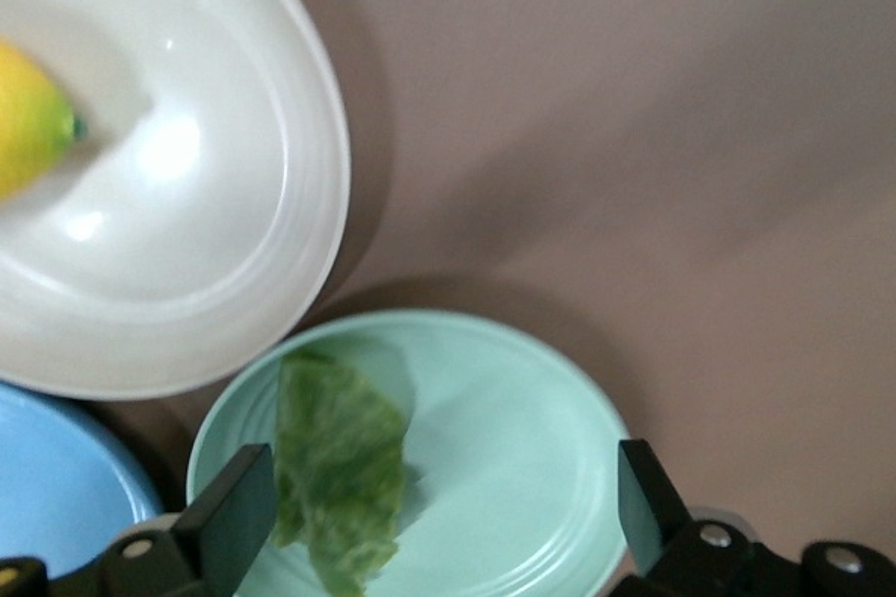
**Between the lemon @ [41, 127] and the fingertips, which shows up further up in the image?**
The lemon @ [41, 127].

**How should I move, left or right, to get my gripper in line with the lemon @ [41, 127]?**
Left.

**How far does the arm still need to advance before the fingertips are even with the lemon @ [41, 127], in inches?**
1.7 inches.

